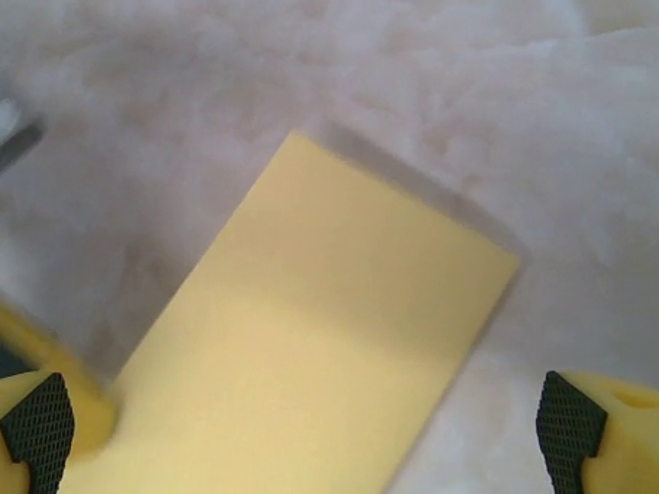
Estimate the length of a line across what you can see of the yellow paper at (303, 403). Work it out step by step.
Physical size ≈ 9.9 cm
Endpoints: (160, 317), (400, 461)
Apparent size = √((400 - 160)² + (461 - 317)²) = 280 px
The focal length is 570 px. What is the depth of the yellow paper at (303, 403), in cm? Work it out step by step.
Distance = focal length × physical size / apparent size = 570 × 9.9 / 280 = 20.2 cm
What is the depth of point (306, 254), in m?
0.215
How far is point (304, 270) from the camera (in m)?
0.213
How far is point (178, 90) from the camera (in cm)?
28.9
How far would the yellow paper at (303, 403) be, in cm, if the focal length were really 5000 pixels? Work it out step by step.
Distance = focal length × physical size / apparent size = 5000 × 9.9 / 280 = 176.8 cm
